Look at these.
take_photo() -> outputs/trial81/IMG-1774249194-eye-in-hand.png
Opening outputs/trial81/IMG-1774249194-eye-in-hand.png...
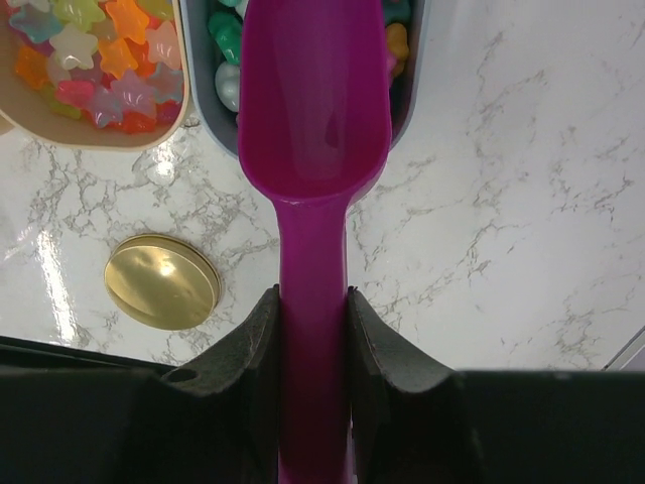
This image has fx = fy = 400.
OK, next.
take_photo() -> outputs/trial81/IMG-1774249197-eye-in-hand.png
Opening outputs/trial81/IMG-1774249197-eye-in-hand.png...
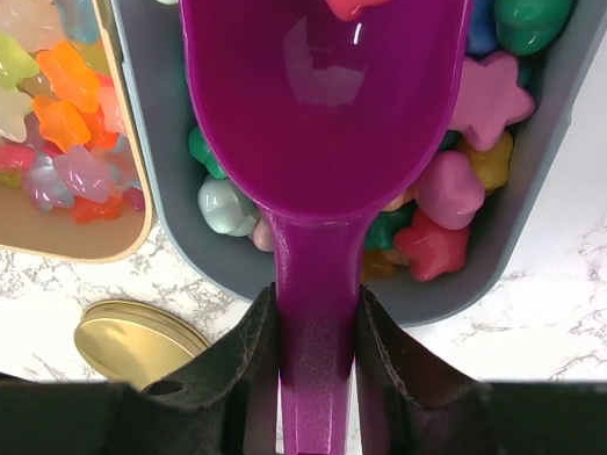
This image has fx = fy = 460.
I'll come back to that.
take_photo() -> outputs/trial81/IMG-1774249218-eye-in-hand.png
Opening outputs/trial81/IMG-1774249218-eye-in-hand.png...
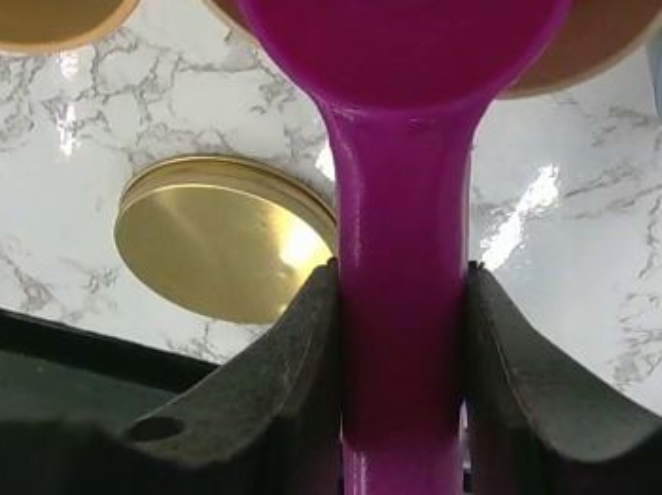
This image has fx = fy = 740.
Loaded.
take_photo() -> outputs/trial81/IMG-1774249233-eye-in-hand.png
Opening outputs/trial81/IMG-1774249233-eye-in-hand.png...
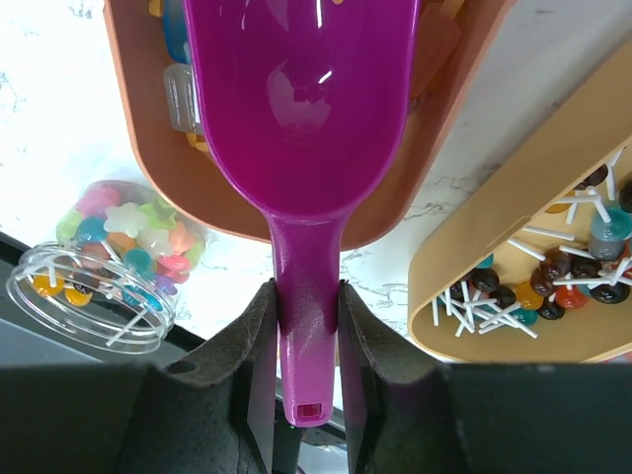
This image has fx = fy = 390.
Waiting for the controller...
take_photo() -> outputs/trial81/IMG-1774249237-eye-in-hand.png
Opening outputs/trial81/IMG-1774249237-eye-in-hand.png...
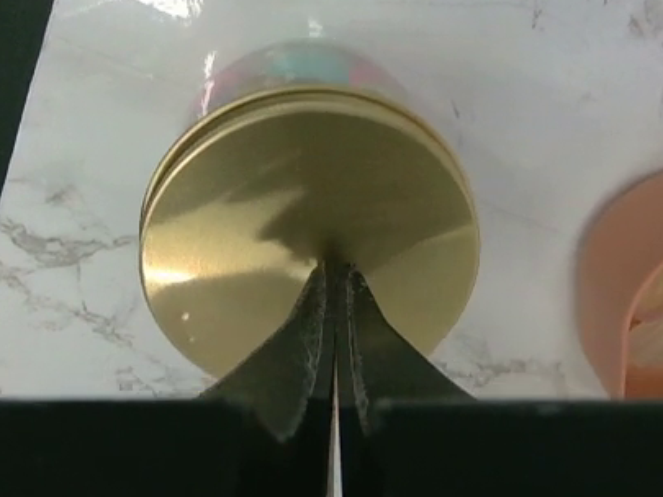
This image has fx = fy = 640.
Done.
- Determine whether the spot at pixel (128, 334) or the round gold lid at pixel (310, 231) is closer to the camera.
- the round gold lid at pixel (310, 231)
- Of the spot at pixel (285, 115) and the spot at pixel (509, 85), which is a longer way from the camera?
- the spot at pixel (509, 85)
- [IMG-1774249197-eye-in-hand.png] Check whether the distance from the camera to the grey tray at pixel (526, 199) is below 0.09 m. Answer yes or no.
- no
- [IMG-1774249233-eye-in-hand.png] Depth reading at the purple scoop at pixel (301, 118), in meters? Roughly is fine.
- 0.12 m
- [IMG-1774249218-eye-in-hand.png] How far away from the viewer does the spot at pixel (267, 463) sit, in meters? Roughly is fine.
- 0.06 m
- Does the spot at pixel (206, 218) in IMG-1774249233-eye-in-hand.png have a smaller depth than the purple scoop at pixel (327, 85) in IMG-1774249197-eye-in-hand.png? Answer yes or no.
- no
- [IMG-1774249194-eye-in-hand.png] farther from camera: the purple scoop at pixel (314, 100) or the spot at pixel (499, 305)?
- the spot at pixel (499, 305)
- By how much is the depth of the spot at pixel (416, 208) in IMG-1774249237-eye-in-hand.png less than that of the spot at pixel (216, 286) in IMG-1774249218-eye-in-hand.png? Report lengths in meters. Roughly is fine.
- 0.14 m
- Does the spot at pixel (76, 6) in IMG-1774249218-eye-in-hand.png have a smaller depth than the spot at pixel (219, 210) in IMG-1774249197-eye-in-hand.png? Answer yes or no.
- no
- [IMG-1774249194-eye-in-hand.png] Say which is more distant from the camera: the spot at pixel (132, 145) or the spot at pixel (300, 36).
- the spot at pixel (132, 145)
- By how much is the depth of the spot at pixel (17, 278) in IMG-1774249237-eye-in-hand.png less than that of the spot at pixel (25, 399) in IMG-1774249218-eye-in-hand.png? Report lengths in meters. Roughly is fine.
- 0.19 m
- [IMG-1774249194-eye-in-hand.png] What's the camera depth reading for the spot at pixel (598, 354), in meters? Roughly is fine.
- 0.33 m
